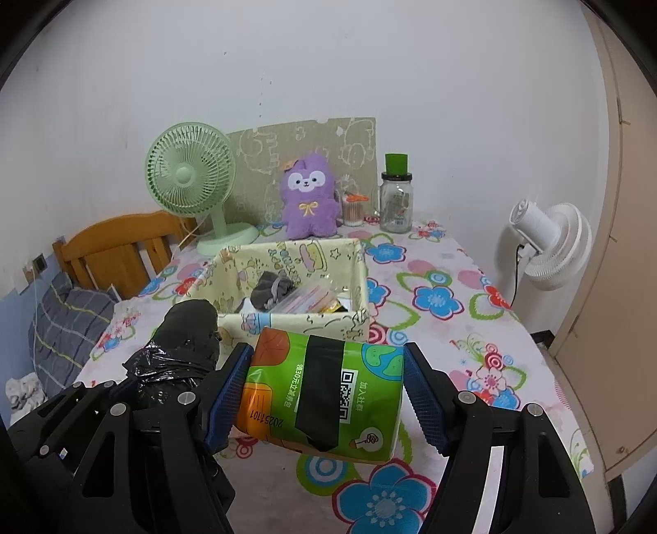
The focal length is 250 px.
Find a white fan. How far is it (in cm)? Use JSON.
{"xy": [541, 265], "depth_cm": 53.3}
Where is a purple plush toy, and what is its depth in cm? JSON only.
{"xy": [311, 210], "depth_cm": 56.4}
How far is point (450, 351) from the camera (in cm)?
27.4
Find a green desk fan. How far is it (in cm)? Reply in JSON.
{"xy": [190, 162], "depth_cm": 41.4}
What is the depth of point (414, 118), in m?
0.55
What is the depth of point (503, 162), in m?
0.58
